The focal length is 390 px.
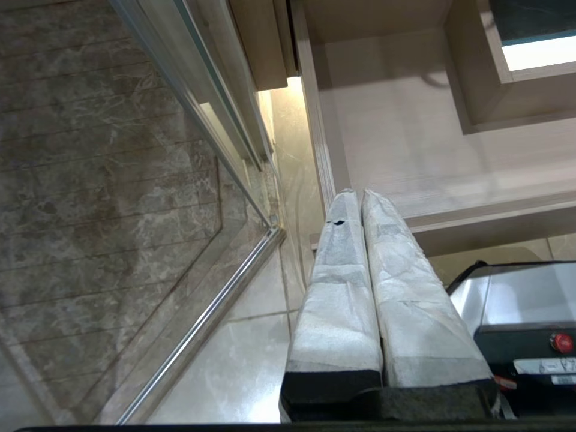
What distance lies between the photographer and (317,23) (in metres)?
0.561

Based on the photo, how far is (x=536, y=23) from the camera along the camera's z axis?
60.7cm

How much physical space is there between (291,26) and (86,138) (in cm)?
52.0

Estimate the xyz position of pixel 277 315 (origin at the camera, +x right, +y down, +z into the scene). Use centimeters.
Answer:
(-1.9, 18.3, 72.0)

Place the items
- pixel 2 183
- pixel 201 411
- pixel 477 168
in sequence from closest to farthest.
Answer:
pixel 477 168, pixel 201 411, pixel 2 183

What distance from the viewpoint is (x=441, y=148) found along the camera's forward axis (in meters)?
0.553

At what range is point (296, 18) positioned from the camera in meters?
0.507

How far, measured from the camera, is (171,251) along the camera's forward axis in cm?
75.2

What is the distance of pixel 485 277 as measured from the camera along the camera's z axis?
500 millimetres

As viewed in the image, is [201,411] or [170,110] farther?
[170,110]

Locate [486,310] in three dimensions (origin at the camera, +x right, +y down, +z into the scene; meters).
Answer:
(0.262, 0.125, 0.488)

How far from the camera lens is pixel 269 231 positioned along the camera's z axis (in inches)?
28.77

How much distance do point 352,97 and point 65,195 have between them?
1.939ft

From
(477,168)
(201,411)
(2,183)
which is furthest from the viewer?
(2,183)

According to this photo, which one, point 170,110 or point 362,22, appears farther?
point 170,110

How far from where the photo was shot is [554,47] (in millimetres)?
598

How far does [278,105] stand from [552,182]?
1.782 feet

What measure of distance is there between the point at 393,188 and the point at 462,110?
16.5 centimetres

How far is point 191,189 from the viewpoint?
0.785 meters

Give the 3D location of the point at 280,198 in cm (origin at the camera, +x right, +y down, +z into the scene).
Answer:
(-1.4, -3.4, 77.6)

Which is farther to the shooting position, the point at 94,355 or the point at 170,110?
the point at 170,110

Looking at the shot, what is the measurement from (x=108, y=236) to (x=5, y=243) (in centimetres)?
19.7

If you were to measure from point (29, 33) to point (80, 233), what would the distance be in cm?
49.8
